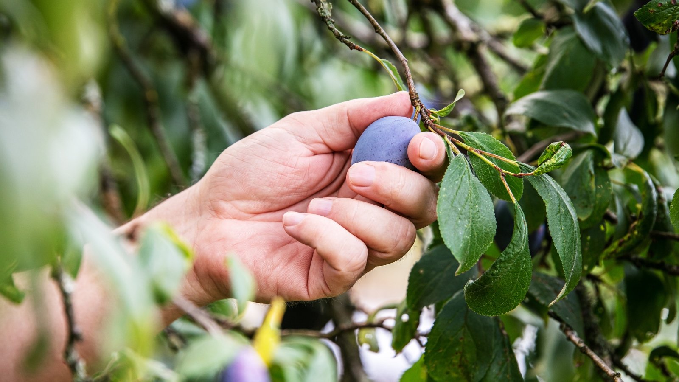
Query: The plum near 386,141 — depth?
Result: 39 centimetres
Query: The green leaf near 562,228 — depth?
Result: 34 centimetres
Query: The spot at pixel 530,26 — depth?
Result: 56 centimetres
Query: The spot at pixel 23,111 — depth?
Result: 23 centimetres
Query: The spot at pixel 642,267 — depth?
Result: 47 centimetres
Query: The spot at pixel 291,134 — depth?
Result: 47 centimetres
